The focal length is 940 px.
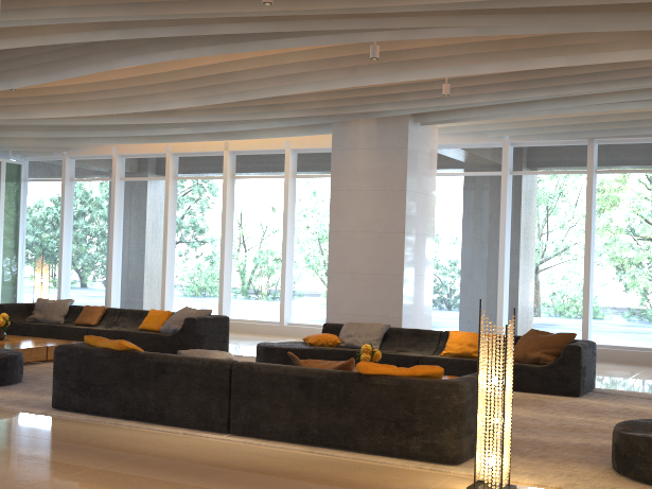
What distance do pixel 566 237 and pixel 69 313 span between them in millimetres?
8058

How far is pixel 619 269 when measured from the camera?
15.1m

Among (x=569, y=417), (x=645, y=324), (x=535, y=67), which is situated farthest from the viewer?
(x=645, y=324)

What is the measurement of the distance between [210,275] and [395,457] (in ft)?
39.8

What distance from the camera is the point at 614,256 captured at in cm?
1510

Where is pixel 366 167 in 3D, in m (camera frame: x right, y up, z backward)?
(0.60, 1.16, -14.16)

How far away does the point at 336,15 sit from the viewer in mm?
8480

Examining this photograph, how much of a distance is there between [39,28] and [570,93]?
6.19m

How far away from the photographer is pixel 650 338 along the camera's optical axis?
48.6ft

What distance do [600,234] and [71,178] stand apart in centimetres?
1110

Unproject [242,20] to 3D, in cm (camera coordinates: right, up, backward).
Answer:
(-78, 207, -870)

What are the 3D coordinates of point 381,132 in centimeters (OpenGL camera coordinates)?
(82, 167, -1407)

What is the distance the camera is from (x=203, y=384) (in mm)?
7455

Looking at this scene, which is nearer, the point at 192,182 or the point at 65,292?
the point at 192,182

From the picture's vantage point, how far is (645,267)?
48.8 feet

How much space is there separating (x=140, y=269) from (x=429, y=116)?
26.4 ft

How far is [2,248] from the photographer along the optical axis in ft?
65.8

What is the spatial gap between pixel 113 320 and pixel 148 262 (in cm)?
519

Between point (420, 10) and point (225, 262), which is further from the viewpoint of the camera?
point (225, 262)

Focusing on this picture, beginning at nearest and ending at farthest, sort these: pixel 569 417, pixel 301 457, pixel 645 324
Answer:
pixel 301 457 < pixel 569 417 < pixel 645 324

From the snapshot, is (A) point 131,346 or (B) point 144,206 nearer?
(A) point 131,346

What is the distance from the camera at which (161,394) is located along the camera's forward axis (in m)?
7.63

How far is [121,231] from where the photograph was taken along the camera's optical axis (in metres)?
19.6
